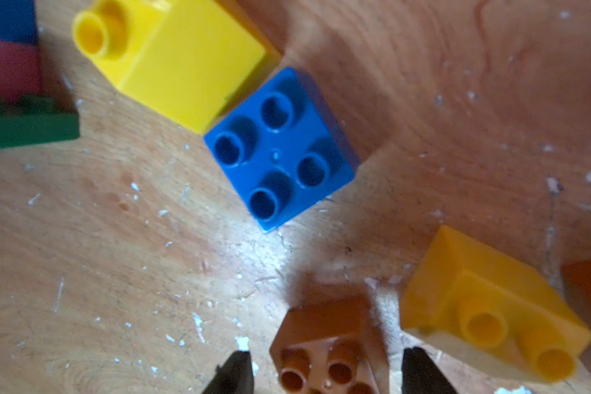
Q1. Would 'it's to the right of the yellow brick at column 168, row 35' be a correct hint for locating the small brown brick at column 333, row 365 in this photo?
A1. yes

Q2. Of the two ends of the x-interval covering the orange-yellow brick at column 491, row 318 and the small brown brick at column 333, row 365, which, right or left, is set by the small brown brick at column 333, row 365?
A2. left

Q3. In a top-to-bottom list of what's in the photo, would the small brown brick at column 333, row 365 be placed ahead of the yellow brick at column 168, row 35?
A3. no

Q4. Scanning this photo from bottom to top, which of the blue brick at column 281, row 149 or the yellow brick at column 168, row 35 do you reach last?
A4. the yellow brick

